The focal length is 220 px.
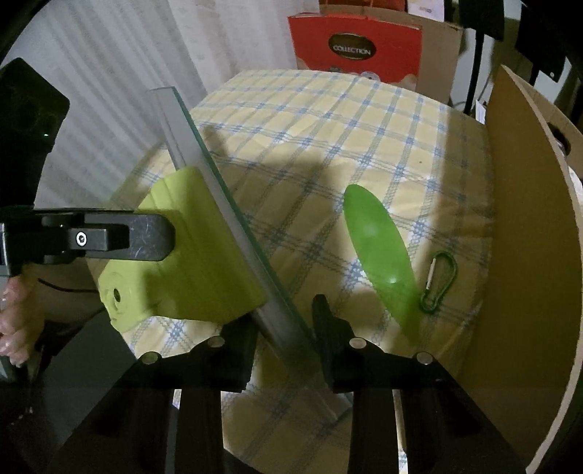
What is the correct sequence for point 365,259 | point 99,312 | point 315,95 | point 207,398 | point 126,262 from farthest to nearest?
point 315,95 → point 99,312 → point 365,259 → point 126,262 → point 207,398

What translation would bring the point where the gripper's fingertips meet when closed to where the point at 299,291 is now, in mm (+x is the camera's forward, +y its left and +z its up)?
(4, -8, 7)

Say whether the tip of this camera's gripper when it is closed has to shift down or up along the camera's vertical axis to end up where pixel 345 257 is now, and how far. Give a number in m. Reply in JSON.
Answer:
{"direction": "up", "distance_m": 0.027}

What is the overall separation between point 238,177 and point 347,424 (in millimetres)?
197

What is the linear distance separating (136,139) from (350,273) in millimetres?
491

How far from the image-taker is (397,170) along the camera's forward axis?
158 millimetres

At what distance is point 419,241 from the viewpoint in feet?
0.429

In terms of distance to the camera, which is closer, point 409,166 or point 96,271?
point 409,166

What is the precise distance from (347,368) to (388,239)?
0.094 m

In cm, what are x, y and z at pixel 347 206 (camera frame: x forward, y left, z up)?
(15.2, -4.4, 2.5)

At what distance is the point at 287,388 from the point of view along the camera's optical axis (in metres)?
0.108

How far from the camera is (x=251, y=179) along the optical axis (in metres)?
0.179

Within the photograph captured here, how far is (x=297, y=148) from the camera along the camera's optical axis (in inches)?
7.31

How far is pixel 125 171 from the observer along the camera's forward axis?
39.9cm

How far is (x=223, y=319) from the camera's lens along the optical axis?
89mm

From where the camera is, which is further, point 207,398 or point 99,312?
point 99,312

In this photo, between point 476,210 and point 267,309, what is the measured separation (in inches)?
6.77

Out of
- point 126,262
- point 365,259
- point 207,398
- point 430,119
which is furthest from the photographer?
point 430,119

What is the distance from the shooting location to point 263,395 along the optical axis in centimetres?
10.7

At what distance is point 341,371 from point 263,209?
0.123 m

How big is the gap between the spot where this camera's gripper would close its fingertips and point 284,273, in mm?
20

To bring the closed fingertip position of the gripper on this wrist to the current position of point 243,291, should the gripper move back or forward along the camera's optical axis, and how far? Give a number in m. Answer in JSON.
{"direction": "back", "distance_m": 0.039}

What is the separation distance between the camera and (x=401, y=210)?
0.469 feet

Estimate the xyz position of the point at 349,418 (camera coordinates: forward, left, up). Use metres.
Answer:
(0.092, -0.036, -0.098)

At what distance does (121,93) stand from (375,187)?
0.464 metres

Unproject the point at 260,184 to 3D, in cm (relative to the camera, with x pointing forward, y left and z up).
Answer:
(17.5, 2.0, 4.6)

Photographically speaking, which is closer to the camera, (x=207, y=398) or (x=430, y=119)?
(x=207, y=398)
